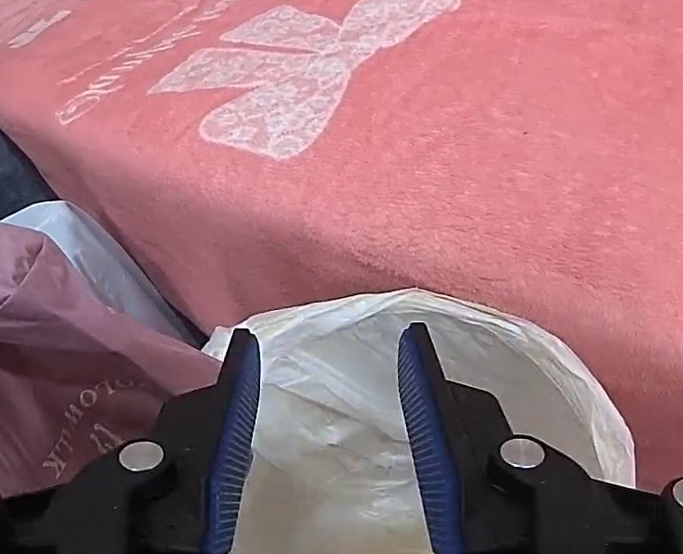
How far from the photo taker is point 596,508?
0.072 meters

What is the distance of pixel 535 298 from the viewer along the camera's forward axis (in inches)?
11.05

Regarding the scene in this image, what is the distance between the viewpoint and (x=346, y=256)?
1.140 ft

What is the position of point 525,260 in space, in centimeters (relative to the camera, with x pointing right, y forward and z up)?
(9.5, 28.8, 0.7)

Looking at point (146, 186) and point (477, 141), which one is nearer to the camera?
point (477, 141)

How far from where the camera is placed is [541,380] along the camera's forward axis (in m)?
0.284

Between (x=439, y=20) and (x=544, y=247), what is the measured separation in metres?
0.282

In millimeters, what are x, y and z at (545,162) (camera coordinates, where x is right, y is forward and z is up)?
(125, 331, 67)

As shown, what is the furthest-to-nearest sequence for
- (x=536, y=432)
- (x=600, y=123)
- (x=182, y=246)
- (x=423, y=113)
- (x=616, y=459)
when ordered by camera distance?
(x=182, y=246) > (x=423, y=113) > (x=600, y=123) > (x=536, y=432) > (x=616, y=459)

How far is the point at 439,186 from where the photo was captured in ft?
1.113

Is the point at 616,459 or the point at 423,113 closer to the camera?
the point at 616,459

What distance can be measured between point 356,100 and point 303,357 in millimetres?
199

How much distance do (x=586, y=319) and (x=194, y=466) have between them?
231 millimetres

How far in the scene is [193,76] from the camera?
1.645 feet

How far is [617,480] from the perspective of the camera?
0.736 ft

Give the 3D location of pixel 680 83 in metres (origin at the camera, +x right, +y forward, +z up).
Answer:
(0.244, 0.342, 0.131)

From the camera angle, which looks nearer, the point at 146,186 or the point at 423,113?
the point at 423,113

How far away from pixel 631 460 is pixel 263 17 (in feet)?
1.771

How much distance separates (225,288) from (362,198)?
0.178 metres

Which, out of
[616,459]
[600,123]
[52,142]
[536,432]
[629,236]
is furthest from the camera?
[52,142]

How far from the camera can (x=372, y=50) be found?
0.462m

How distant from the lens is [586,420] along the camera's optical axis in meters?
0.249

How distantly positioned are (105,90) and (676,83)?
0.521m
